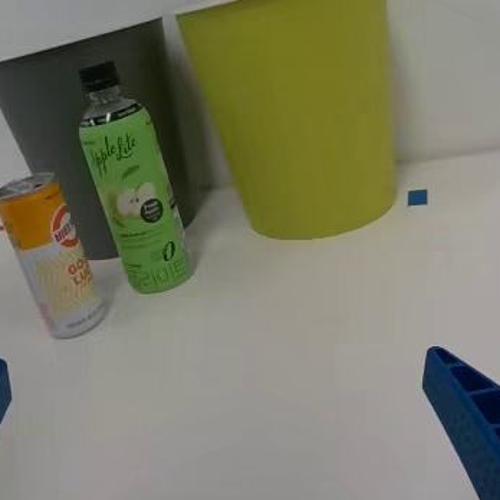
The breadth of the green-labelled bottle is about 6.1 centimetres.
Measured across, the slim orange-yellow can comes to 5.0 centimetres.
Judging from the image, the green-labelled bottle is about 18.6 centimetres long.
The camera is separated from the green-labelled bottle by 47.4 centimetres.
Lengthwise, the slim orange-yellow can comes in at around 13.8 centimetres.
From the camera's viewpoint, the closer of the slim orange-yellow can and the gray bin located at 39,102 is the slim orange-yellow can.
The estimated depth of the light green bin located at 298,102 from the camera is 47.9 centimetres.
